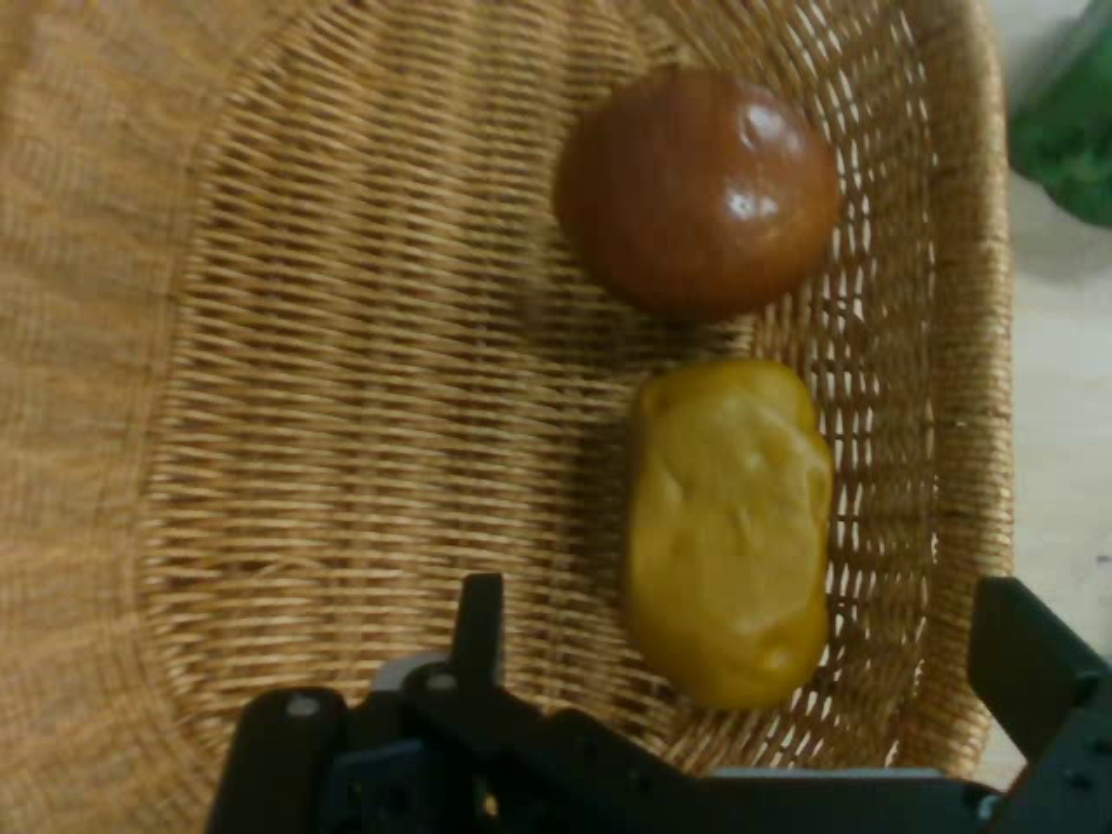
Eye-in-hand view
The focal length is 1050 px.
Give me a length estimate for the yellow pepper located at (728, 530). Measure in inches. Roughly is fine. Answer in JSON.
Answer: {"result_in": 4}
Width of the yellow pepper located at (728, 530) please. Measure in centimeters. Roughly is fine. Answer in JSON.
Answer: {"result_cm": 5}
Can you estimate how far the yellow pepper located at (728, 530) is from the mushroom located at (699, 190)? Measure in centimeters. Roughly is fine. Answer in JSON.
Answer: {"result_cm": 9}
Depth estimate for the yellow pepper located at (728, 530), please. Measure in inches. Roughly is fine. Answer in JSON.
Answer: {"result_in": 10}
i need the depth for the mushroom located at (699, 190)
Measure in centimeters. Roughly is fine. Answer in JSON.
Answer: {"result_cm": 27}
